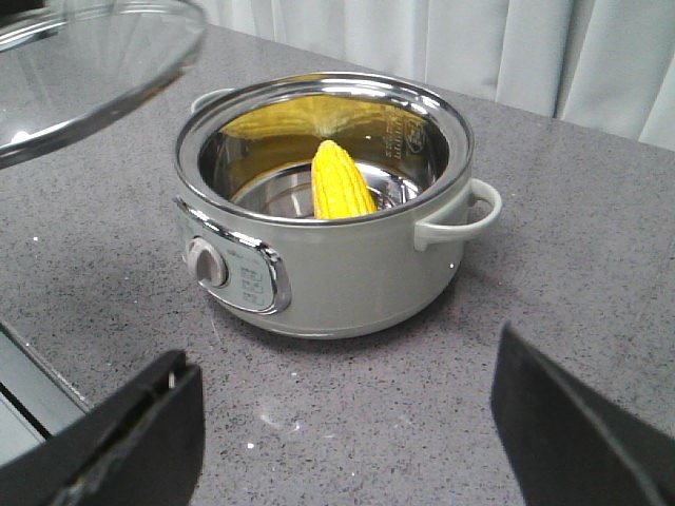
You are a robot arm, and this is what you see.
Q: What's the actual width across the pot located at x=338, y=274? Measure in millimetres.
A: It's about 227 millimetres across.
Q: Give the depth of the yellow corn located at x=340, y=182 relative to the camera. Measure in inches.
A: About 17.2 inches from the camera.
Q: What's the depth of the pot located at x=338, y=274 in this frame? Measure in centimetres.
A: Roughly 35.5 centimetres from the viewpoint.
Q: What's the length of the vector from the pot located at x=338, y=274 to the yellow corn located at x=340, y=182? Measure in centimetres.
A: I get 10.9 centimetres.
